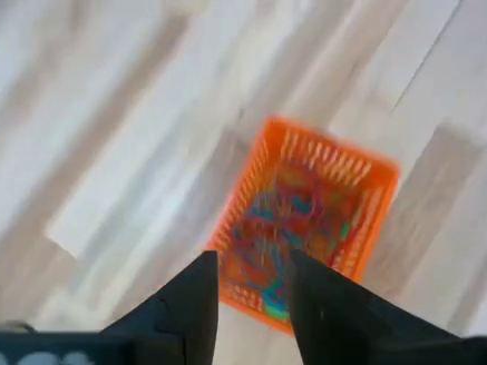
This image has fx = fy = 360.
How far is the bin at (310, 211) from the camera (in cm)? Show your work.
Actual span ≈ 15.6 cm
Edges: (258, 319), (338, 139)
Span in pixels = sqrt((338 - 258)^2 + (319 - 139)^2) = 197 px
Distance from the camera = focal length * actual span / span in pixels = 360 * 15.6 / 197 = 28.5 cm
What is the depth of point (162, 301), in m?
0.073
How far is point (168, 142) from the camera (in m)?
0.341
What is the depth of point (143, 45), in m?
0.359
